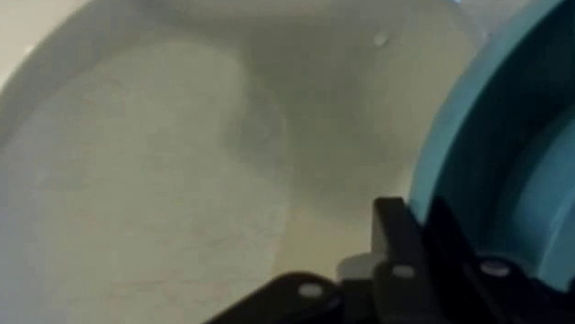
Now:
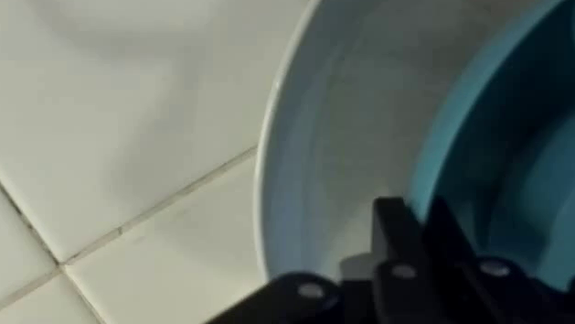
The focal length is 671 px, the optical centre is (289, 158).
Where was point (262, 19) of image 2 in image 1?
[32, 20]
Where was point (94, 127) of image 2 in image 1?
out of view
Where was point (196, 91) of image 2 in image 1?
out of view
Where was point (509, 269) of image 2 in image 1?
on the gripper
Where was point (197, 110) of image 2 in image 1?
out of view
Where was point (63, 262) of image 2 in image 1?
out of view
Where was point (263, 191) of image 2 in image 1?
out of view
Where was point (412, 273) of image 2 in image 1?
on the gripper
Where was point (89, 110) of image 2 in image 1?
out of view
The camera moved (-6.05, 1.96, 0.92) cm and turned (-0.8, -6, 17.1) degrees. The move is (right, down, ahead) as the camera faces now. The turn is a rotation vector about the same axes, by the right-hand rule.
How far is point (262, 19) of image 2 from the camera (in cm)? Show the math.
Same point in image 1: (32, 20)
Lens distortion: small
Without the rotation = (32, 20) rotated by (0.8, 6, -17.1) degrees = (79, 84)
Disparity in x = 79 − 262 = -183 px
Pixels from centre = 79 − 289 = -210 px
Depth = (focal length × move right − pixels from centre × move ahead) / disparity = (671 × (-6.05) − (-210) × 0.92) / (-183) = (-4059.55 − (-193.2)) / (-183) = -3866.35 / (-183) = 21.1 cm
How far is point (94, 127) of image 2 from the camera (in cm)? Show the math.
Same point in image 1: out of view, so can't triangulate
Estimated depth ≈ 20.1 cm
